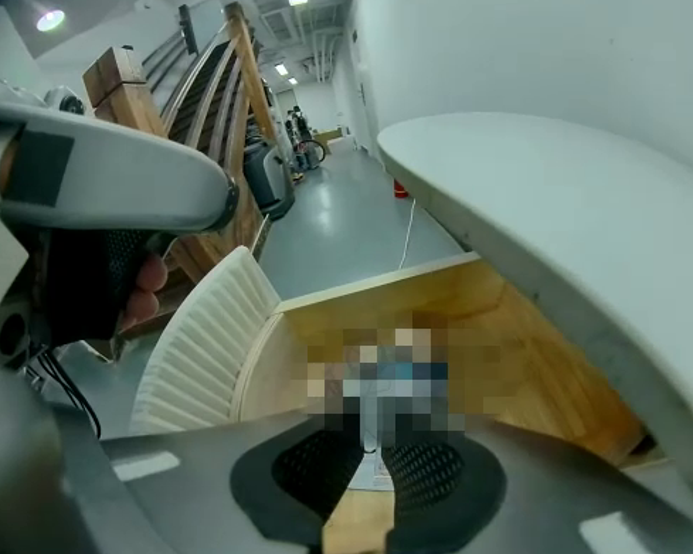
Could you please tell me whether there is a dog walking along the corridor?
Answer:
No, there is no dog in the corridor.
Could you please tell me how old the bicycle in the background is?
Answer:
Sorry, the photo can't tell me its age.
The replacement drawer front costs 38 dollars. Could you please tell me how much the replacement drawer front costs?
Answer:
The replacement drawer front costs 38 dollars.
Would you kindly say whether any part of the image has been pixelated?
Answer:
Yes, a patch near the lower middle of the image is pixelated.
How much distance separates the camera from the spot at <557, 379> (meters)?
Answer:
Around 0.140m.
